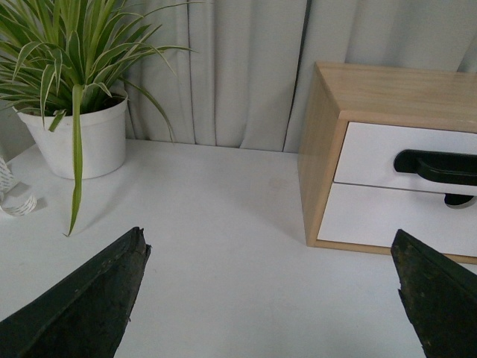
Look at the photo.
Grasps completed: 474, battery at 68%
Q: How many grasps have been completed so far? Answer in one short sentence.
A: So far, 474 grasps have been completed.
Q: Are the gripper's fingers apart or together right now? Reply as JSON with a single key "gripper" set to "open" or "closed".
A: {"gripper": "open"}
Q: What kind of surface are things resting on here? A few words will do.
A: A plain white tabletop
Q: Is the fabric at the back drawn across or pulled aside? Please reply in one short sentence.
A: The pale fabric is drawn across the back.
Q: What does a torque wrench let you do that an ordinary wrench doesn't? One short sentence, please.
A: It lets you tighten a bolt to a chosen amount of torque.
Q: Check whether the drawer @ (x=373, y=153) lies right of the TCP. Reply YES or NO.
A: YES
